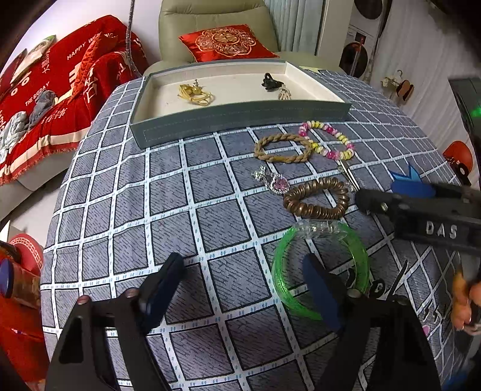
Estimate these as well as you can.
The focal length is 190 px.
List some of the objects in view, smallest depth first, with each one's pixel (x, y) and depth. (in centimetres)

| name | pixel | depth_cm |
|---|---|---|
| green bracelet | [345, 234] | 12.5 |
| brown coil hair tie | [291, 202] | 13.3 |
| silver pink gem pendant | [277, 184] | 15.1 |
| gray shallow box | [159, 116] | 15.8 |
| silver hair clip | [353, 186] | 16.3 |
| brown coil hair tie | [258, 153] | 17.4 |
| colorful beaded bracelet | [303, 129] | 19.9 |
| gold hair tie | [194, 94] | 24.2 |
| black hair claw clip | [270, 84] | 25.5 |

